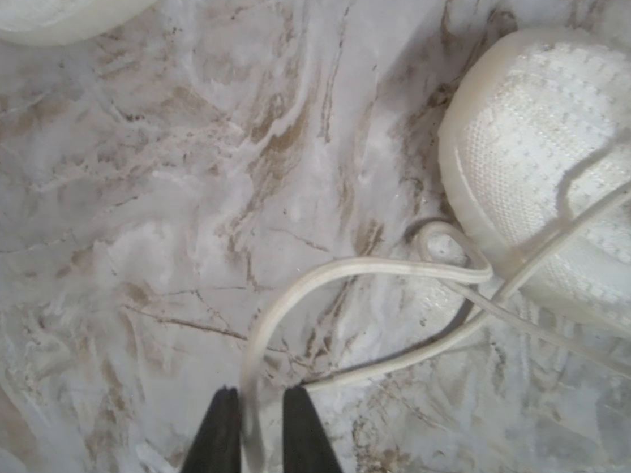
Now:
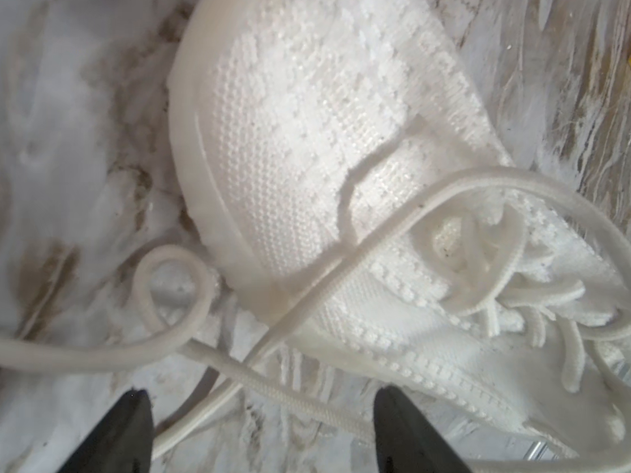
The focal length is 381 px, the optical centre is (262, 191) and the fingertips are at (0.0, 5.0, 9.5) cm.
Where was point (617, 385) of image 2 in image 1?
out of view
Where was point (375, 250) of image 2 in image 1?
[587, 223]
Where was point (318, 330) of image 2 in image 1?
[547, 282]
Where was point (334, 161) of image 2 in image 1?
[551, 166]
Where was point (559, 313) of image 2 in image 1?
out of view
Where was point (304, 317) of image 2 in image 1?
[534, 267]
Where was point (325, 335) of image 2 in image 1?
[554, 287]
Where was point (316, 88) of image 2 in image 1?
[533, 126]
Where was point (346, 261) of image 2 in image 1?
[564, 231]
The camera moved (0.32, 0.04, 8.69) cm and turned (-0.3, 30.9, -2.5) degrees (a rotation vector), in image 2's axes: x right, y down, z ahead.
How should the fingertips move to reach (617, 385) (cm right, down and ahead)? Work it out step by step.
Match in image 1: out of view, so can't triangulate
Estimated depth ≈ 11.8 cm
Right of the camera ≈ 11.1 cm
Down from the camera ≈ 5.6 cm
From the fingertips = (right, down, depth) − fingertips = (11.1, 5.6, 11.8) − (0.0, 5.0, 9.5) = (11.1, 0.6, 2.3) cm
If I closed now, would that point be between the fingertips? no
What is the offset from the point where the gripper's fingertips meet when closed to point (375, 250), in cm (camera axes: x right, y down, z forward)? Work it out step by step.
Match in image 1: (587, 223)
Lens distortion: small
Corrected for the turn = (587, 223) rotated by (0.3, -30.9, 2.5) degrees = (325, 221)
Disparity in x = 325 − 375 = -50 px
Pixels from centre = 325 − 262 = 63 px
Depth = (focal length × move right − pixels from centre × move ahead) / disparity = (381 × 0.32 − 63 × 8.69) / (-50) = (121.92 − 547.47) / (-50) = -425.55 / (-50) = 8.5 cm
Right of the camera = (x − centre x) × depth / focal length = (375 − 262) × 8.5 / 381 = 2.5 cm
Down from the camera = (y − centre y) × depth / focal length = (250 − 191) × 8.5 / 381 = 1.3 cm
From the fingertips = (right, down, depth) − fingertips = (2.5, 1.3, 8.5) − (0.0, 5.0, 9.5) = (2.5, -3.7, -1.0) cm
If I closed now, would that point be between the fingertips? no
